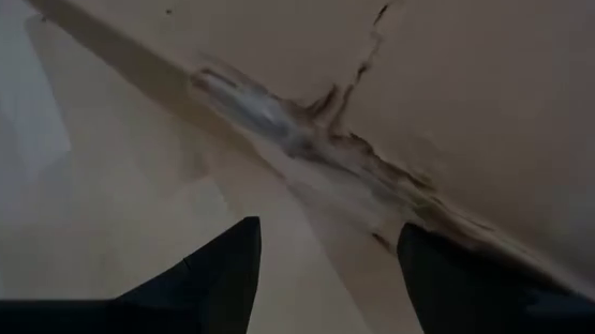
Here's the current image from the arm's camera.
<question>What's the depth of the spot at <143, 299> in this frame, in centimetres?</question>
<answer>Around 5.8 cm.</answer>
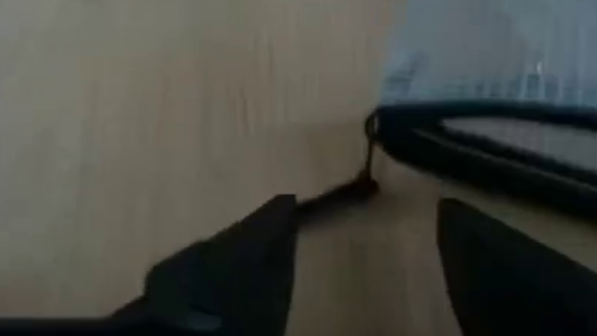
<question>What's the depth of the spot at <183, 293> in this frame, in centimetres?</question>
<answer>Around 6.6 cm.</answer>
